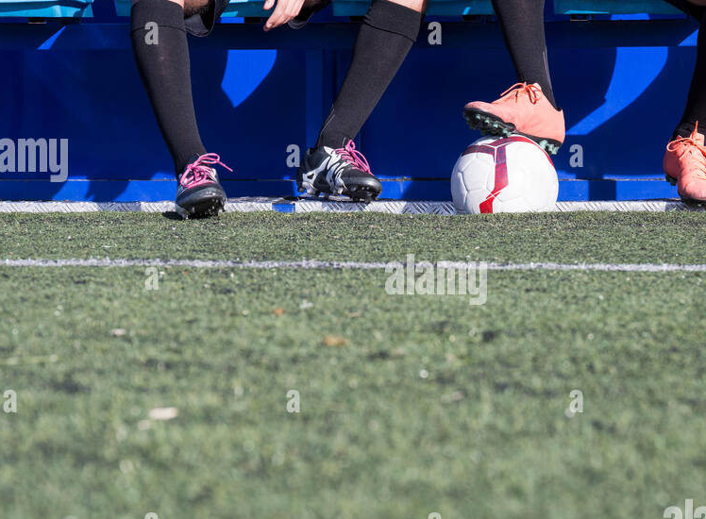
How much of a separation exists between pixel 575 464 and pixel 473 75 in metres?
3.67

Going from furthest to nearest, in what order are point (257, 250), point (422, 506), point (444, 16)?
point (444, 16)
point (257, 250)
point (422, 506)

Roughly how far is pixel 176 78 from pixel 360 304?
1.63m

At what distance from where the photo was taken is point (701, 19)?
12.9 feet

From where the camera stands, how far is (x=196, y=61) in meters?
4.96

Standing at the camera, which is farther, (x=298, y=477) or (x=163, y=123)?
(x=163, y=123)

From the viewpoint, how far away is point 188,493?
4.04 ft

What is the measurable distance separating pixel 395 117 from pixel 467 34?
60cm

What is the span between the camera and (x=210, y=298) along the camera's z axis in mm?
2372

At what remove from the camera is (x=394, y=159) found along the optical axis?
4905 mm

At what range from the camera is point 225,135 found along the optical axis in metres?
5.00

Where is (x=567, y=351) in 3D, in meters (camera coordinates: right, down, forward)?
(0.32, 0.14, 1.87)

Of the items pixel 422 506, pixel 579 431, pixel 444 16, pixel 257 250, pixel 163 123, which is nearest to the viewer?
pixel 422 506

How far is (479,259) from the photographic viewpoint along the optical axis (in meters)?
2.89

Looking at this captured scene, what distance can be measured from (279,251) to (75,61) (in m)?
2.29

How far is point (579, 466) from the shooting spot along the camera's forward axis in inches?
50.9

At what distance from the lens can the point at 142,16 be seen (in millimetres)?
3722

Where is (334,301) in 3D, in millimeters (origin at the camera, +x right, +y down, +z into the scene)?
(-34, 79, 2344)

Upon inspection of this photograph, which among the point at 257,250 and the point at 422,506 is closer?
the point at 422,506

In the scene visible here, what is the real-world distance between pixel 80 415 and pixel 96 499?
1.08 feet

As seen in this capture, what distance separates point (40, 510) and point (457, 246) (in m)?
2.04

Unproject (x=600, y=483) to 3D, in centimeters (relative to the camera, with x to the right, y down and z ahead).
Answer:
(25, 23, 124)

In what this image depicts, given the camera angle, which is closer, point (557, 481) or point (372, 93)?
point (557, 481)
